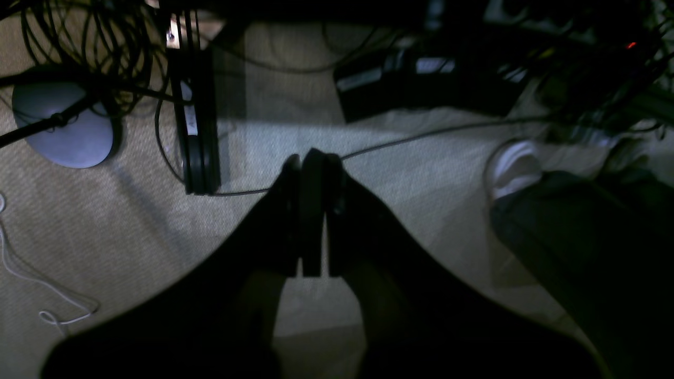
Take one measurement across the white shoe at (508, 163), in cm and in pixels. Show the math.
Actual span ~ 10.7 cm
Edges: (499, 146), (521, 189)
Span in pixels = sqrt((521 - 499)**2 + (189 - 146)**2) = 48 px
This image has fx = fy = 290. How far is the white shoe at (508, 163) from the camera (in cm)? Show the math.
Distance = focal length * actual span / span in pixels = 290 * 10.7 / 48 = 64.6 cm
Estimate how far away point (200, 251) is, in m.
0.683
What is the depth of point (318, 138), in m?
0.598
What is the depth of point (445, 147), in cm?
62.1
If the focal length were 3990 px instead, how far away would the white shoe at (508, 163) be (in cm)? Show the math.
Distance = focal length * actual span / span in pixels = 3990 * 10.7 / 48 = 889.4 cm
